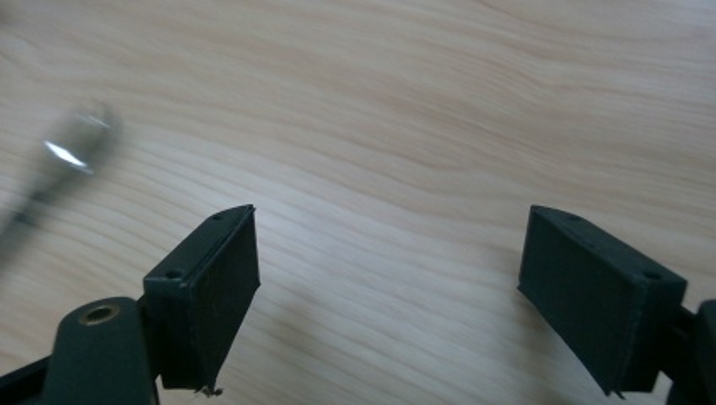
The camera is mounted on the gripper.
Measured from the camera, the surface at x=257, y=367 is 0.13 meters away.
From the lens, the surface at x=97, y=232 is about 0.16 meters away.
Looking through the camera, the surface at x=411, y=159 is about 0.15 meters away.
Seen from the camera, the surface at x=532, y=184 lies at a depth of 0.14 meters.
The distance from the camera to the surface at x=417, y=179 is 0.15 meters.
The image puts the surface at x=218, y=193 at a depth of 0.16 meters.
Seen from the camera, the surface at x=303, y=245 lies at a depth of 0.15 meters.
